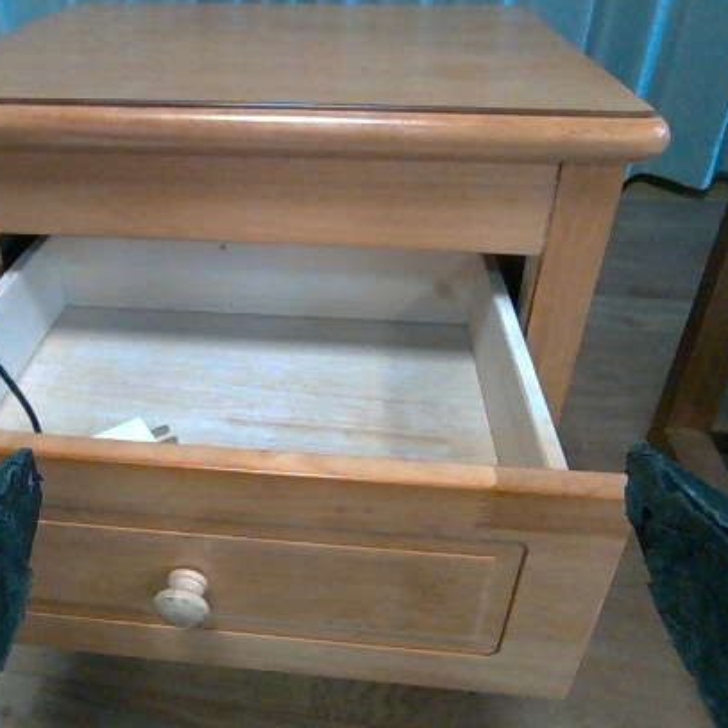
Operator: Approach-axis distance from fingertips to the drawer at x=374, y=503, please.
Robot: about 0.134m
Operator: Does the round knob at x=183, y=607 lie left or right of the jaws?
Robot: left
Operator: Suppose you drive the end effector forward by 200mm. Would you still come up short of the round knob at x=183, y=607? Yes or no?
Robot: no
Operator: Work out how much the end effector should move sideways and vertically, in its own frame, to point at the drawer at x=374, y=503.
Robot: right: 0.037m and down: 0.143m
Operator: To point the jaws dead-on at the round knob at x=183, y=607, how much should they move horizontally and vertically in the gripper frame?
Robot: left: 0.043m and down: 0.197m
